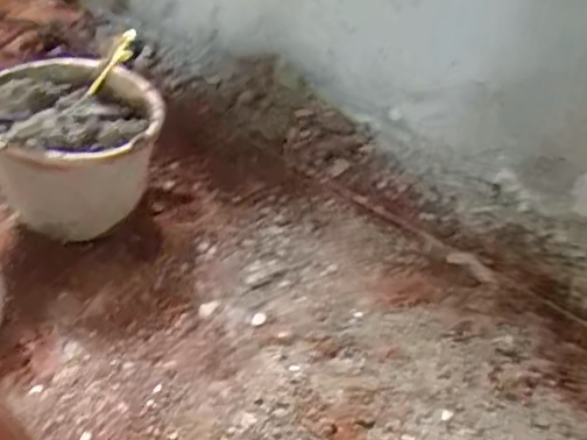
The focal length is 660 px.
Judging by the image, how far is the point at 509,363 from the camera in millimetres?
823

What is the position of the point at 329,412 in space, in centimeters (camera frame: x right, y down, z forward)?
(4.2, 22.9, 78.3)

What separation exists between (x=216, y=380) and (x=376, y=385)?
0.652 feet

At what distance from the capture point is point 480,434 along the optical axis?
2.473 ft

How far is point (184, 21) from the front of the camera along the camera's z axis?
1.321m

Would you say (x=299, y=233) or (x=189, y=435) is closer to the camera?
(x=189, y=435)

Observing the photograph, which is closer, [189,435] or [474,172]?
[189,435]

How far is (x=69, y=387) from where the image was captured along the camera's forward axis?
0.810 meters

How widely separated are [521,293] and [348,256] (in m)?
0.254

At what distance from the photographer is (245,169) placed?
3.780 ft

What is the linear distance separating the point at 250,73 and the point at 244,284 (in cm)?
49.3

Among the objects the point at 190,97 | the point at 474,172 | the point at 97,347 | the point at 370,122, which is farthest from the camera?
the point at 190,97

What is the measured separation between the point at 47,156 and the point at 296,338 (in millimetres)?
404

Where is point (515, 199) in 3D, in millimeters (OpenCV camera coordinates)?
(336, -31, 993)

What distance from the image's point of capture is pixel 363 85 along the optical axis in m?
1.117

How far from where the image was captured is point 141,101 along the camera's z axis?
3.213ft

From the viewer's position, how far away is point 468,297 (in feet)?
3.009

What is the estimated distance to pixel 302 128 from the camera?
1.176 m

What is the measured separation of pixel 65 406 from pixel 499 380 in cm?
52.2

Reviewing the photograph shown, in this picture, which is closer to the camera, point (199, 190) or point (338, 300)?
point (338, 300)

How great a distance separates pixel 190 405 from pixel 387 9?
0.647m

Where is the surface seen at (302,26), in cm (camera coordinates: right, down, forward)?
(1.5, -32.9, 112.3)

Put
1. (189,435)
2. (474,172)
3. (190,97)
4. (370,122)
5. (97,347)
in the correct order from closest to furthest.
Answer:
(189,435) → (97,347) → (474,172) → (370,122) → (190,97)
